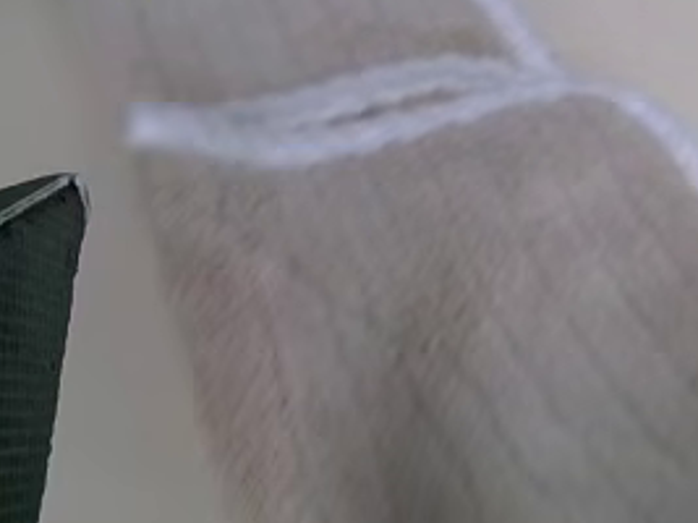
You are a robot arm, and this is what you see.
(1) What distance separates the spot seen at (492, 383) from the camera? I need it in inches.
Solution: ~8.2 in
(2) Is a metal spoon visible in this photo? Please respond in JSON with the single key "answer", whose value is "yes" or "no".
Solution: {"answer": "no"}
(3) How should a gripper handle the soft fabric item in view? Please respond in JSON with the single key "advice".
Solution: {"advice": "Pinch a fold or edge of the fabric gently, and lift it slowly so that it does not slip or snag."}
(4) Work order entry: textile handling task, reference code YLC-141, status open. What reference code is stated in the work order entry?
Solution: The stated reference code is YLC-141.
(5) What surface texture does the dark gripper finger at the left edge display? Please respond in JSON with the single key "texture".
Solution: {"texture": "fine ridges"}
